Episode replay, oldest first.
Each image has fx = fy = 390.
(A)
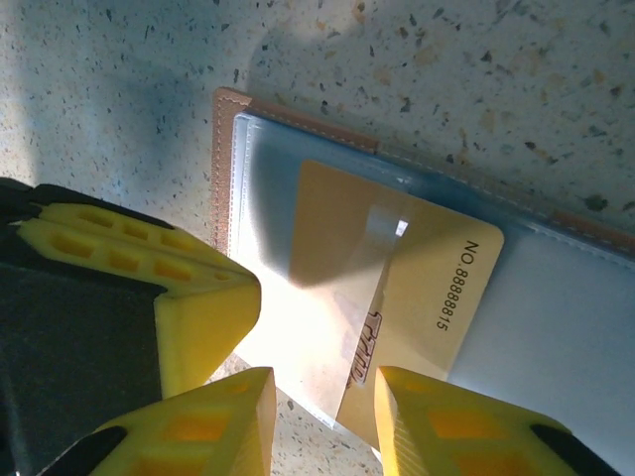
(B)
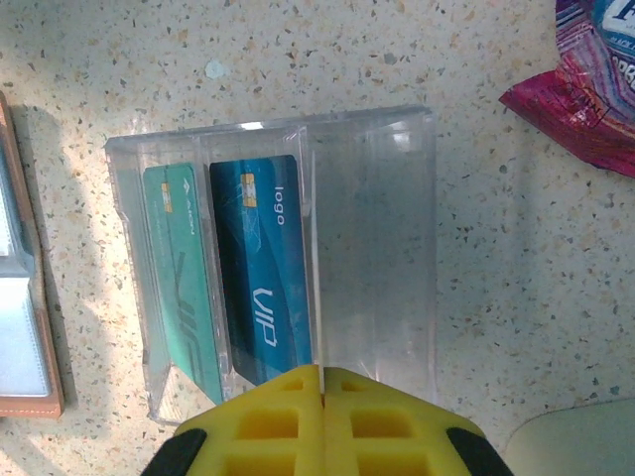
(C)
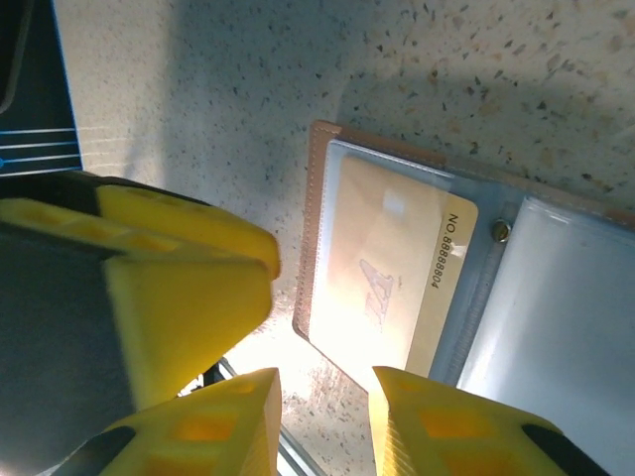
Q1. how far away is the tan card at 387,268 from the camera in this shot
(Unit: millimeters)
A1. about 134 mm

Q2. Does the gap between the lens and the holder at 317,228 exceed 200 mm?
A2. no

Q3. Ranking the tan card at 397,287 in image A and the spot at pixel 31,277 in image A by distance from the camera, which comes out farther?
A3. the tan card at 397,287 in image A

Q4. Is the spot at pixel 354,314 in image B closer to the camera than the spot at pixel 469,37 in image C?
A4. no

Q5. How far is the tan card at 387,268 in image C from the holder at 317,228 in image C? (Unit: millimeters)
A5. about 39 mm

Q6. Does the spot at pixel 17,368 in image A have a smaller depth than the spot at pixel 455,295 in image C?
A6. yes

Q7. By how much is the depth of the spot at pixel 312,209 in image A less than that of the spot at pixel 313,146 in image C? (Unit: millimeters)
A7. 46 mm

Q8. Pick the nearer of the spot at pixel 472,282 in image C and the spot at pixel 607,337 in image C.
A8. the spot at pixel 607,337 in image C

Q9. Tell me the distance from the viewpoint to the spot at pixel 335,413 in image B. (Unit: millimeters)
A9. about 67 mm

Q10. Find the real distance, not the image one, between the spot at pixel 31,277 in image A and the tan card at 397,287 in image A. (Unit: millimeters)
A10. about 82 mm

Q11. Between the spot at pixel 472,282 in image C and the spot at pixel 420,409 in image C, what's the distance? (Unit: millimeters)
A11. about 53 mm

